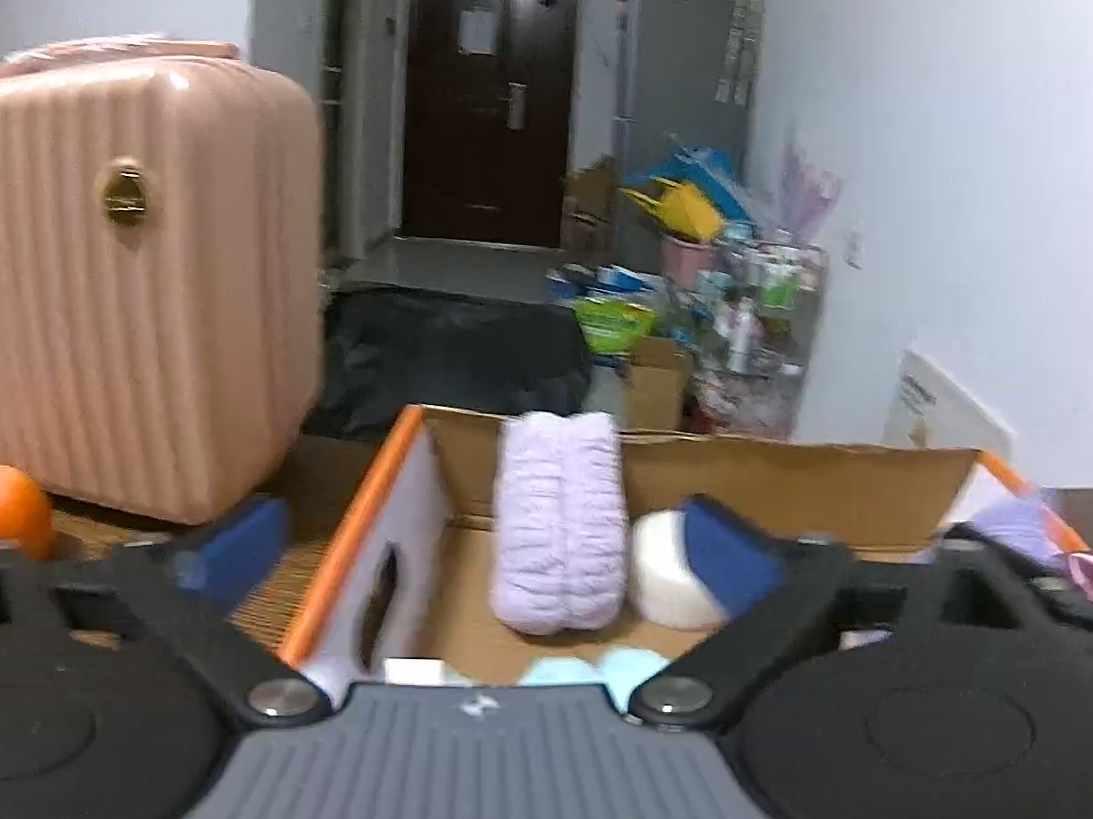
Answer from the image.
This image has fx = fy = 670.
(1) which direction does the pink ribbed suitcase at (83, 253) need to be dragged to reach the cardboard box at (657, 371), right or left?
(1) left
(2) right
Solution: (2) right
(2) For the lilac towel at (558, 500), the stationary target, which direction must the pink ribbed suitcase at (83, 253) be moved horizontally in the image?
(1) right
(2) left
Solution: (1) right
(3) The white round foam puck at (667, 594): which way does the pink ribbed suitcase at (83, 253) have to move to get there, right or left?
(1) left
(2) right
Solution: (2) right
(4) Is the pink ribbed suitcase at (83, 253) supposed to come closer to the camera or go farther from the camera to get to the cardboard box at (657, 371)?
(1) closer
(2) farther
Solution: (2) farther
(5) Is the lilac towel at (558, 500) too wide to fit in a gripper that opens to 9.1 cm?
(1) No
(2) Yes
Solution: (1) No
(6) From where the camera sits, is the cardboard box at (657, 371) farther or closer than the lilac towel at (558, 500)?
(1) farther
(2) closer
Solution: (1) farther
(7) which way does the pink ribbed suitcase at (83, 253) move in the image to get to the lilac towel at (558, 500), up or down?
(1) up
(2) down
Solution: (2) down
